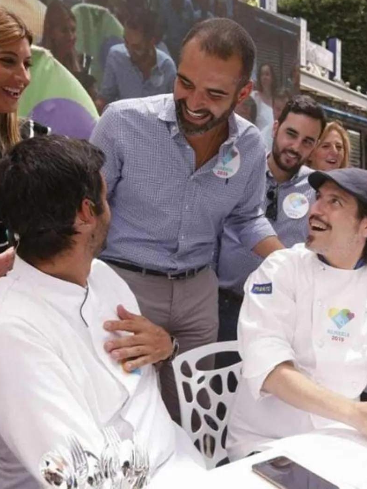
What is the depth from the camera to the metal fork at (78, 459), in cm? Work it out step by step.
Opposite edges: (76, 435), (79, 488)
True span across the view ≈ 8.7 cm
Span in pixels = √((79 - 76)² + (488 - 435)²) = 53 px
Focal length ≈ 570 px
Depth = focal length × true span / span in pixels = 570 × 8.7 / 53 = 93.6 cm
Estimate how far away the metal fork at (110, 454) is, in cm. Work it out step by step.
Opposite edges: (110, 427), (110, 488)
True span across the view ≈ 10.1 cm
Span in pixels = 488 - 427 = 61 px
Depth = focal length × true span / span in pixels = 570 × 10.1 / 61 = 94.4 cm
